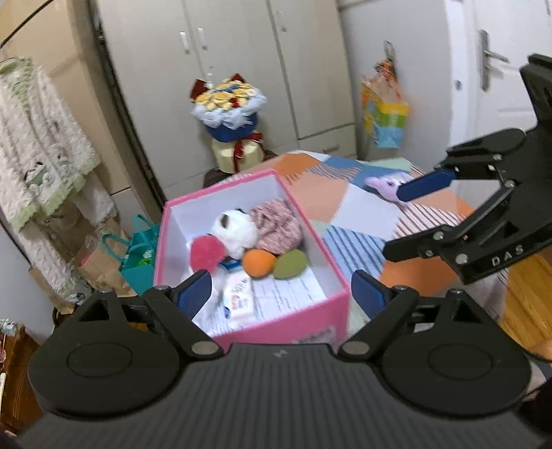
- Moving straight at a fixed speed, which of the pink pompom seen at (206,254) or the flower bouquet seen at (229,107) would take the camera more seconds to touch?
= the flower bouquet
- If a text caption were centered exactly between the panda plush seen at (234,231) and the purple plush seen at (385,182), on which side of the caption would the purple plush seen at (385,182) be: right or left?
= right
- Which wording, farther from or closer to, turns 'the tissue pack seen at (238,298) is ___ the lens than the flower bouquet seen at (229,107)' into a correct statement?
= closer to
- If a horizontal line sweeps up the photo from its bottom edge, which would it touch first, the wardrobe doors seen at (234,51) or the panda plush seen at (234,231)?
= the panda plush
- Cutting the print down the middle and keeping only the right piece, would you still have most of the teal bag seen at (137,255)?
= no
- If a zoomed-in crop is centered on the green ball seen at (289,264) and I want it on the pink pompom seen at (206,254) instead, which way do I slide the crop, left or right?
= left
